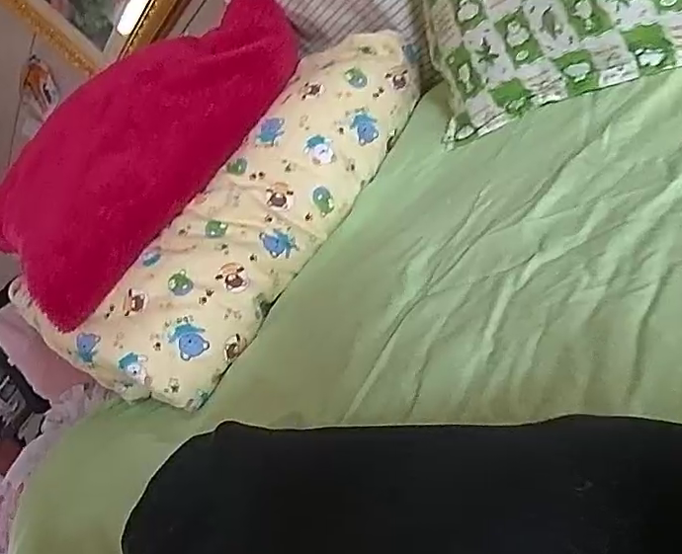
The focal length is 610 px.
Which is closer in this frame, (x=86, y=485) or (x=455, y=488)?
(x=455, y=488)

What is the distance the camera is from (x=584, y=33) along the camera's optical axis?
429 mm

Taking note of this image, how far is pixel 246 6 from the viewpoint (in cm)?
69.3

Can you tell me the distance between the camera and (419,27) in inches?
25.31

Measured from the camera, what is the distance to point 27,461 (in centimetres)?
64.1

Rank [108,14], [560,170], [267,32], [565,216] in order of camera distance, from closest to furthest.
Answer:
[565,216]
[560,170]
[267,32]
[108,14]

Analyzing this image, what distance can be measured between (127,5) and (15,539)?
1121 millimetres

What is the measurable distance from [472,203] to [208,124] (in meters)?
0.30

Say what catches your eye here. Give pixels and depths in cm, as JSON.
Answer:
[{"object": "red fluffy cushion", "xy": [133, 163], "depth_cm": 58.6}, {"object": "pants", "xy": [508, 548], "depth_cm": 18.7}, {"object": "yellow pillow", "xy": [251, 221], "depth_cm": 60.2}]

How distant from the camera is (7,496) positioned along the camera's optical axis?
2.005 feet

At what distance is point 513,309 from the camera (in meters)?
0.33

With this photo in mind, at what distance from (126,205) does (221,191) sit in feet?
0.33

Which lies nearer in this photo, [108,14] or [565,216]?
[565,216]

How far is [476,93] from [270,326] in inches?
11.47

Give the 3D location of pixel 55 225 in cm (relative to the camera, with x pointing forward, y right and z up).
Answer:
(55.6, -27.6, 6.2)

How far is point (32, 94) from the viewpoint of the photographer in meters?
1.72

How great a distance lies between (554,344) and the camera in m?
0.29

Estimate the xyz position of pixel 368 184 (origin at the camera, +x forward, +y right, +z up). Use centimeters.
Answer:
(65.2, 2.9, 10.1)
